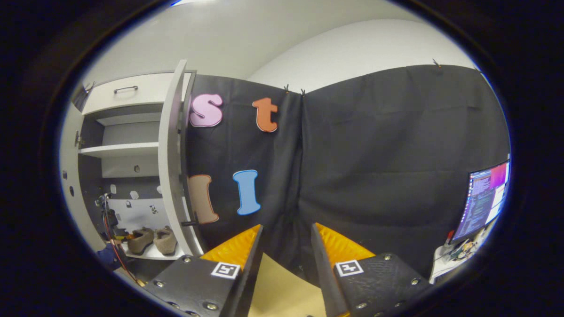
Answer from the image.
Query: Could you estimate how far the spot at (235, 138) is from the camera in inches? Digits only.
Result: 31.9
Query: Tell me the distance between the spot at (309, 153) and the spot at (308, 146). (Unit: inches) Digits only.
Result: 2.0
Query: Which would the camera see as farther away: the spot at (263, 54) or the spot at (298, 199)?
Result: spot at (263, 54)
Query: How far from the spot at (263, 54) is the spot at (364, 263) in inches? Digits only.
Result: 104.0
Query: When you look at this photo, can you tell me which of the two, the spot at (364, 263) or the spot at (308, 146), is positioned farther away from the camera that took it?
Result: spot at (308, 146)
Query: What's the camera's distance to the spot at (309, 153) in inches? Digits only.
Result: 38.9
